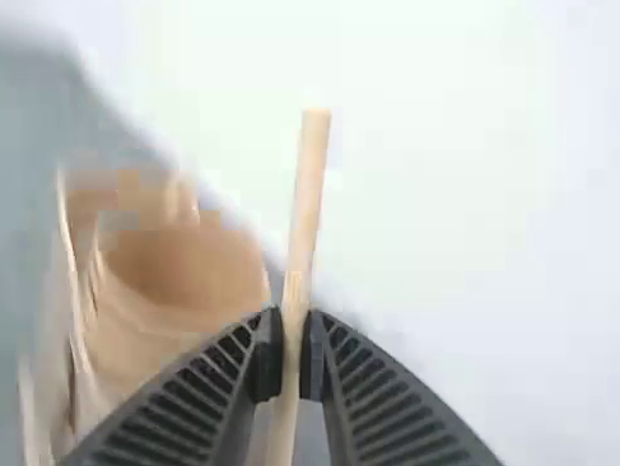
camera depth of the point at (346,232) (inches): 21.0
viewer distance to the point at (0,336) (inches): 17.1
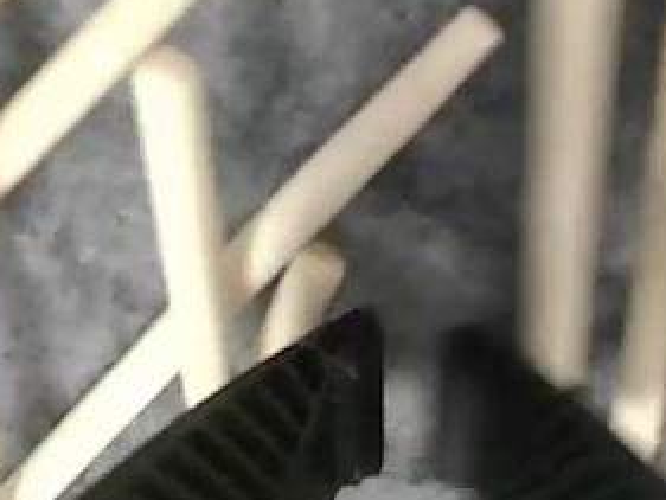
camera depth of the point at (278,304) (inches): 4.7
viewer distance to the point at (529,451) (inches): 4.1
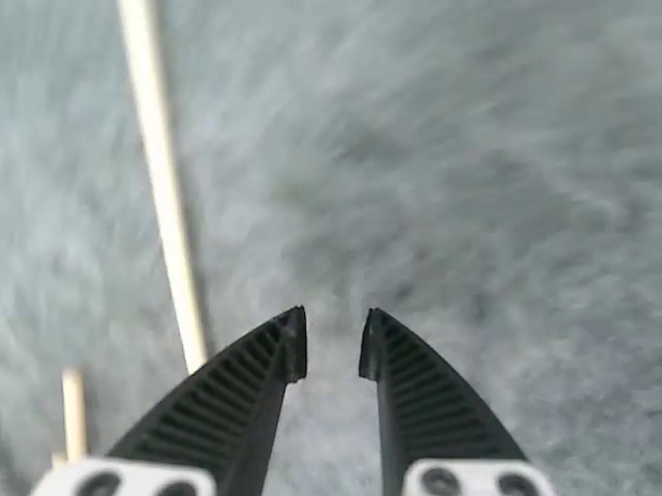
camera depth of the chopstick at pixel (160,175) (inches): 5.4
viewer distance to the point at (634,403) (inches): 4.9
